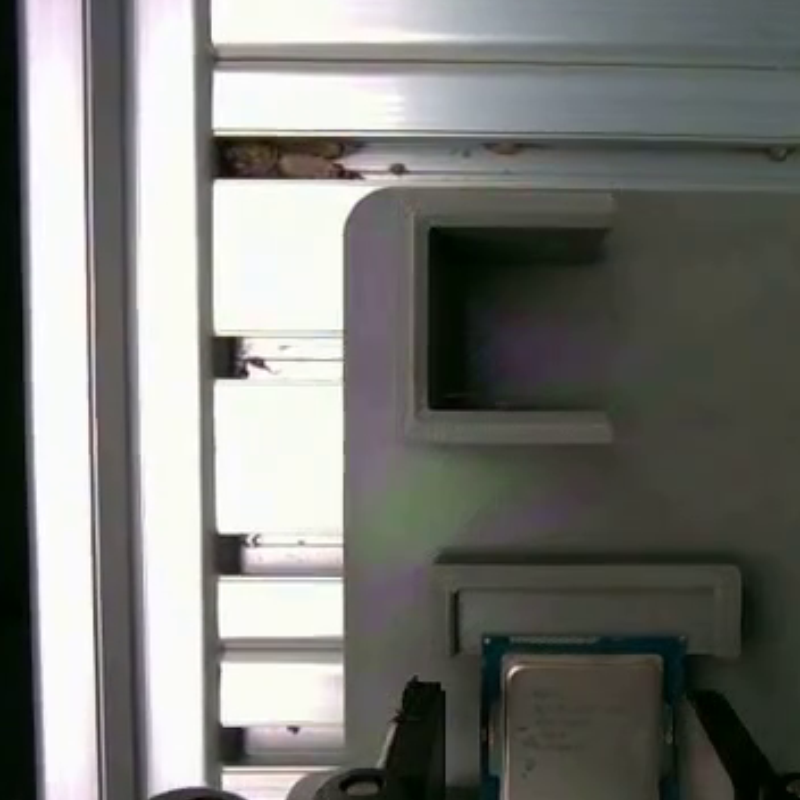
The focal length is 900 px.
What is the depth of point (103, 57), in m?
0.178
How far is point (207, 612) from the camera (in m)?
0.184
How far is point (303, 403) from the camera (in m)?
0.182
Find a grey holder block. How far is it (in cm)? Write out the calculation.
Position in the image: (696, 601)
Opposite edges: (446, 611), (739, 611)
Size in the image = 739 - 446 = 293 px
Real size ~ 5.5 cm
Distance = focal length * real size / size in the image = 900 * 5.5 / 293 = 16.9 cm
